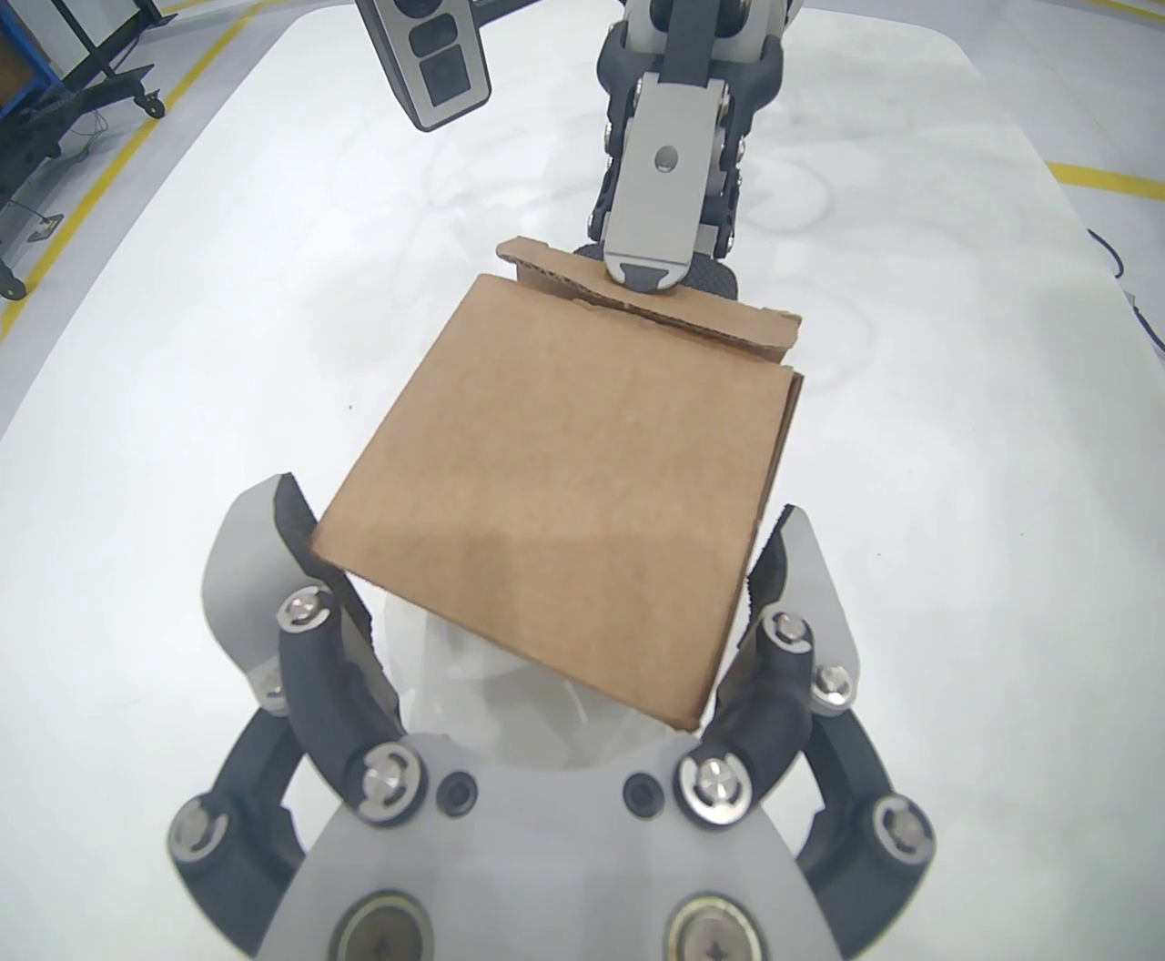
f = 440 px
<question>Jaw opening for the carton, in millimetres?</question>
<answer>88 millimetres</answer>
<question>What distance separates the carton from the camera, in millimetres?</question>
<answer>95 millimetres</answer>
